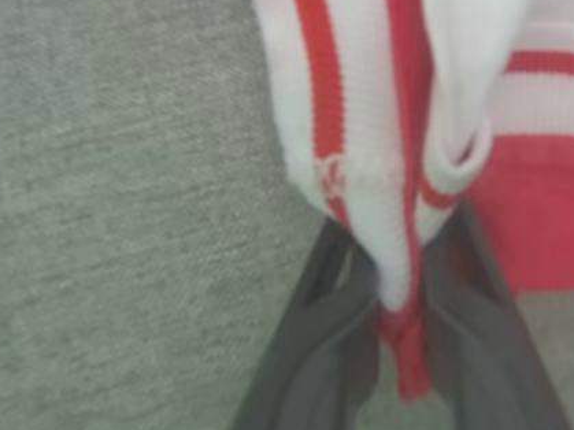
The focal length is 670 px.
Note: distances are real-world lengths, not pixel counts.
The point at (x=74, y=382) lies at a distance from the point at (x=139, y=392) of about 1.0 cm.
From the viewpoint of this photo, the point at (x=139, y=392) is 11.4 cm away.
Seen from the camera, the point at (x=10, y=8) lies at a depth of 12.4 cm.
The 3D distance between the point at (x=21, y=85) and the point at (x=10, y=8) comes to 1.4 cm.
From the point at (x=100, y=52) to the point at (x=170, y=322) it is 4.7 cm.
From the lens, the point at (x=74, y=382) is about 11.5 cm away.
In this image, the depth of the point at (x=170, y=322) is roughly 11.4 cm.
